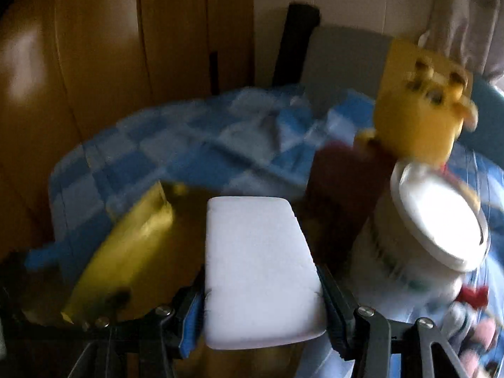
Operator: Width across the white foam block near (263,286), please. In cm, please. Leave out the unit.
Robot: 5.3
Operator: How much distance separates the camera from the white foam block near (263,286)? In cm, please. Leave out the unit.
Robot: 9.1
